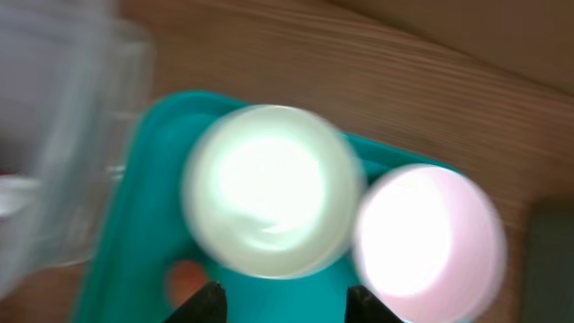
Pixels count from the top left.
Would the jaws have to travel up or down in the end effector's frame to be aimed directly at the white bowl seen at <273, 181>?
Down.

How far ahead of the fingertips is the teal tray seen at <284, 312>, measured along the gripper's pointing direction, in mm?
Approximately 118 mm.

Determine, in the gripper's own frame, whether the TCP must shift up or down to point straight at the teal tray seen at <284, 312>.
Down.

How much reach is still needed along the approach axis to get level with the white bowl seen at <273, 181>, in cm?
Approximately 14.2 cm.

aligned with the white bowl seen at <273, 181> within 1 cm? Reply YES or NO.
NO.

